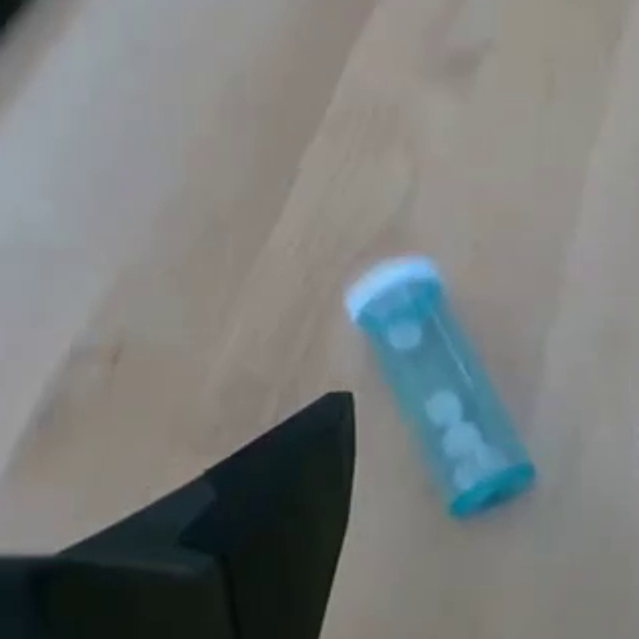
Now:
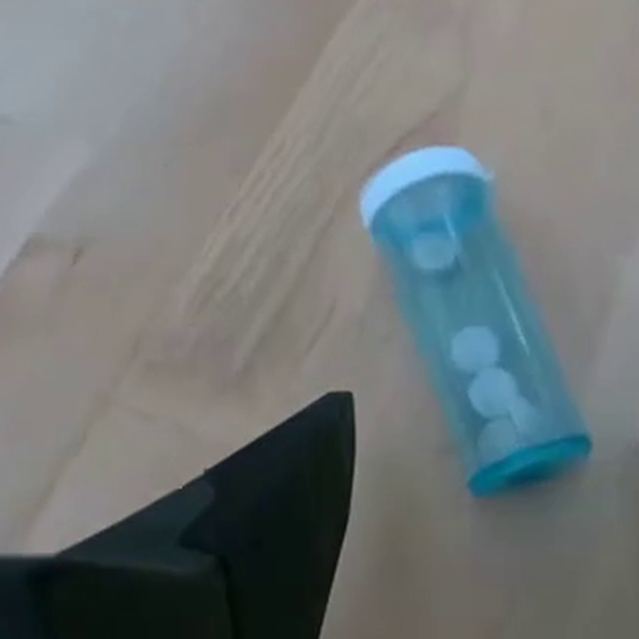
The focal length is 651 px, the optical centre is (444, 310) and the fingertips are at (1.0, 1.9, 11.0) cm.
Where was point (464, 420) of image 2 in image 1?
[441, 465]
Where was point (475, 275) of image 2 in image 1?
[437, 351]
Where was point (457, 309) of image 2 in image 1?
[427, 378]
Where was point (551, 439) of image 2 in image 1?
[507, 469]
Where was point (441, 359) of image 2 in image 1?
[419, 418]
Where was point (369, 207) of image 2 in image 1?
[354, 306]
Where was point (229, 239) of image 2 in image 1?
[243, 333]
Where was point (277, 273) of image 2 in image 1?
[285, 358]
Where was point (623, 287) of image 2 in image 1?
[550, 352]
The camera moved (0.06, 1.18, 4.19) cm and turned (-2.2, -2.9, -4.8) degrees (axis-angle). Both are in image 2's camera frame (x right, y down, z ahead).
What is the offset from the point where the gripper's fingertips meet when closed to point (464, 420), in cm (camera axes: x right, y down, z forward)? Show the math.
Match in image 1: (441, 465)
Lens distortion: small
With the camera's turn undone = (441, 465) rotated by (2.2, 2.9, 4.8) degrees = (462, 440)
Disparity in y = 440 - 420 = 20 px
Pixels from centre = 440 - 310 = 130 px
Depth = (focal length * move down - pixels from centre * move ahead) / disparity = (651 * 1.18 - 130 * 4.19) / 20 = (768.18 - 544.7) / 20 = 223.48 / 20 = 11.2 cm
Right of the camera = (x - centre x) * depth / focal length = (464 - 444) * 11.2 / 651 = 0.3 cm
Down from the camera = (y - centre y) * depth / focal length = (420 - 310) * 11.2 / 651 = 1.9 cm
Offset = (right, down, depth) - fingertips = (0.3, 1.9, 11.2) - (1.0, 1.9, 11.0) = (-0.7, 0.0, 0.2) cm
Is that point where the fingertips would close? yes
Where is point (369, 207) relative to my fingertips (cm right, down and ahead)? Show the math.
Match in image 1: (354, 306)
Lens distortion: small
With the camera's turn undone = (354, 306) rotated by (2.2, 2.9, 4.8) degrees = (389, 275)
Disparity in y = 275 - 207 = 68 px
Pixels from centre = 275 - 310 = -35 px
Depth = (focal length * move down - pixels from centre * move ahead) / disparity = (651 * 1.18 - (-35) * 4.19) / 68 = (768.18 - (-146.65)) / 68 = 914.83 / 68 = 13.5 cm
Right of the camera = (x - centre x) * depth / focal length = (369 - 444) * 13.5 / 651 = -1.6 cm
Down from the camera = (y - centre y) * depth / focal length = (207 - 310) * 13.5 / 651 = -2.1 cm
Offset = (right, down, depth) - fingertips = (-1.6, -2.1, 13.5) - (1.0, 1.9, 11.0) = (-2.6, -4.0, 2.5) cm
Is that point where the fingertips would close? no
